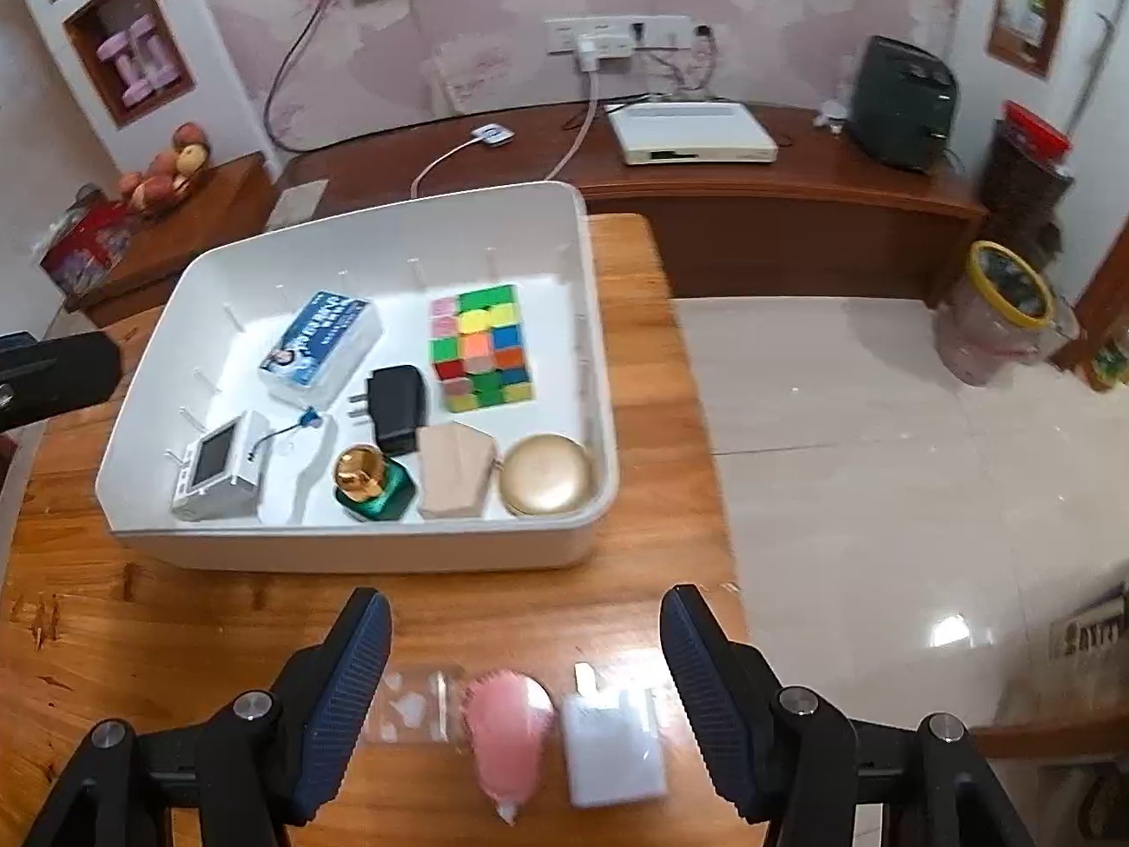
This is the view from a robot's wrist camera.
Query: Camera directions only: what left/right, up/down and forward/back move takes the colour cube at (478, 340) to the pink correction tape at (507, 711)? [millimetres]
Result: right: 18 / down: 188 / back: 61
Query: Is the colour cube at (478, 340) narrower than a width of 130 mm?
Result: Yes
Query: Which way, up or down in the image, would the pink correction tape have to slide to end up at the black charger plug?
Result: up
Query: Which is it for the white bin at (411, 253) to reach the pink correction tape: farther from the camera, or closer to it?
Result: closer
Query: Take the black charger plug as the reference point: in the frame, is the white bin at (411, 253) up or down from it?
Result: up
